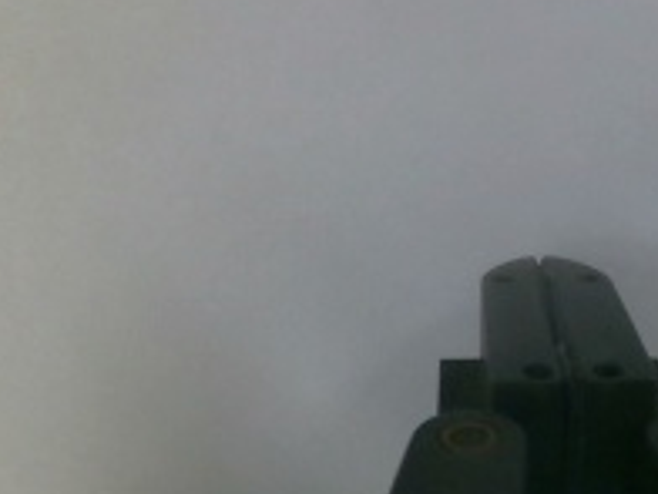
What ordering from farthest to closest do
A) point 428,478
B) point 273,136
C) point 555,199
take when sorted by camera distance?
point 273,136, point 555,199, point 428,478

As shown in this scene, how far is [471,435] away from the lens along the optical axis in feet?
0.22

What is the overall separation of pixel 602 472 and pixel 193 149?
9.5 cm

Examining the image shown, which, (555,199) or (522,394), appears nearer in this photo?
(522,394)

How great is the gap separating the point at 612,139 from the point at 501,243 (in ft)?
0.08

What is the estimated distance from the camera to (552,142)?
11.2 cm

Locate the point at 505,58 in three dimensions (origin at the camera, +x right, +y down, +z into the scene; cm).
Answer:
(2.9, -3.1, 11.7)

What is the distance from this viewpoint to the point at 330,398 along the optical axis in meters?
0.12

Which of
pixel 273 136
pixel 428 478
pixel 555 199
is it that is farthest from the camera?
pixel 273 136

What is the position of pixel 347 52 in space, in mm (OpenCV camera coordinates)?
(4, -34, 130)

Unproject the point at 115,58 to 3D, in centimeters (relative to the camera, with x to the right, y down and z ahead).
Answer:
(-3.9, -3.5, 15.0)

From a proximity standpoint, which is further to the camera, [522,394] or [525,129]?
[525,129]

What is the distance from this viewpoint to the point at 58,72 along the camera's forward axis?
0.15 metres

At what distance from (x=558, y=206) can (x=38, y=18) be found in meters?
0.11

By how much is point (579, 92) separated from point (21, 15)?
4.45 inches

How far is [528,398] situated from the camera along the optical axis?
0.231 feet

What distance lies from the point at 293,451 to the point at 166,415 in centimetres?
2.5

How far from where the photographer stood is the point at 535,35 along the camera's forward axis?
116 mm

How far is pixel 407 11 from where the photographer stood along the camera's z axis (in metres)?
0.13

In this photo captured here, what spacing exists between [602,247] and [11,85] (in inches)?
4.70

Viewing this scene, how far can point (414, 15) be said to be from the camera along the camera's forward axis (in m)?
0.13

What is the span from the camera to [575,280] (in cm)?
8.6

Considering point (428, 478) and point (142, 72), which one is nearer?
point (428, 478)
